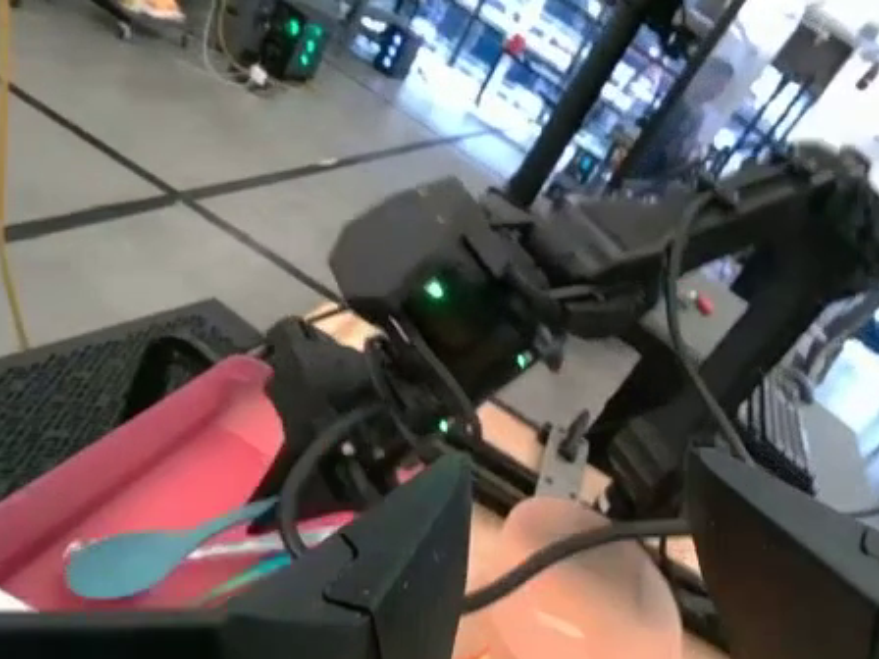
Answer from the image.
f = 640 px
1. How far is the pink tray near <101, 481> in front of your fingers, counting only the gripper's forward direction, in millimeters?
239 mm.
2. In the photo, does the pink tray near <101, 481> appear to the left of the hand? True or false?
True.
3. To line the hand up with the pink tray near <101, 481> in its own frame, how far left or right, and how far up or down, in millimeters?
264 mm to the left, 146 mm down.
